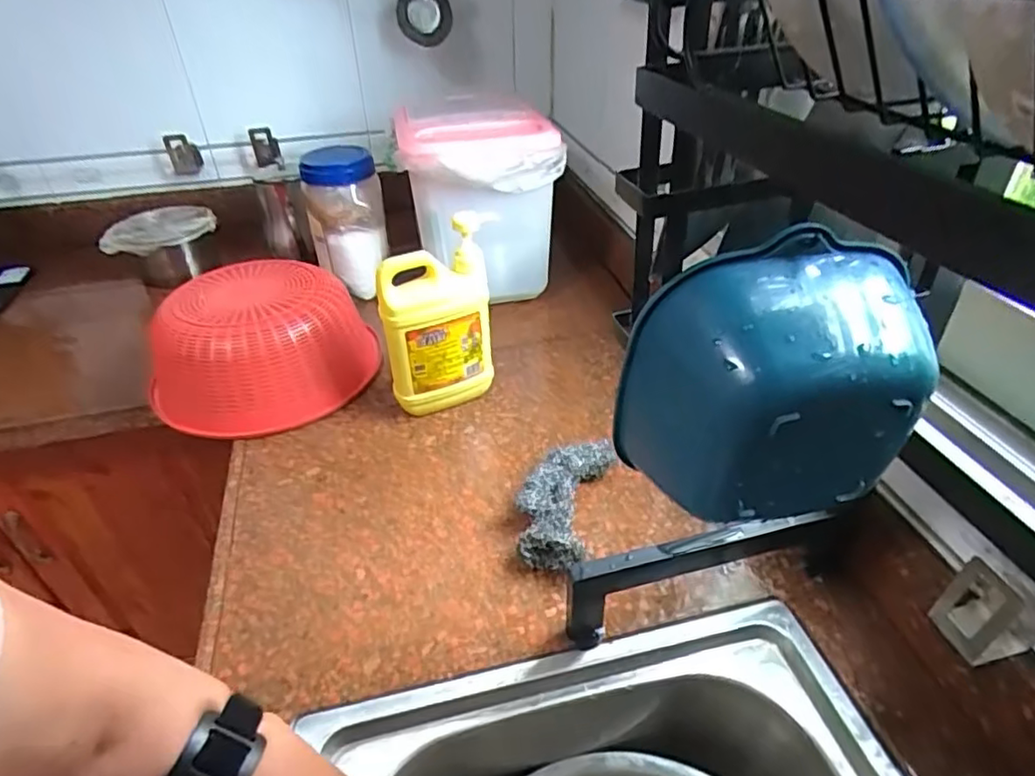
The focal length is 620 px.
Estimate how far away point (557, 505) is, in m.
0.612
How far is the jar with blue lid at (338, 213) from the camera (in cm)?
94.2
